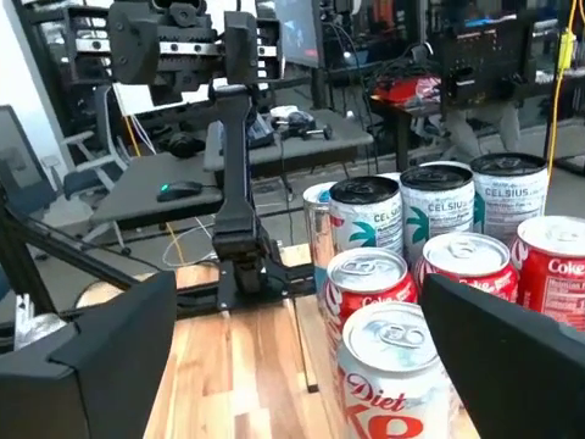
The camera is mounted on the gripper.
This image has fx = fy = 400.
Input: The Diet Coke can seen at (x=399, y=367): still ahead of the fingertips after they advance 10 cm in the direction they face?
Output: No.
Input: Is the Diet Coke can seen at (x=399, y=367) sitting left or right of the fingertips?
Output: Hmm, right.
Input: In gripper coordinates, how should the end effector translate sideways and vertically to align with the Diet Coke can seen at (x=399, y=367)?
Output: Go 5.1 cm to the right and 7.9 cm down.
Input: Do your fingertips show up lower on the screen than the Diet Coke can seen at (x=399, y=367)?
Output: No.
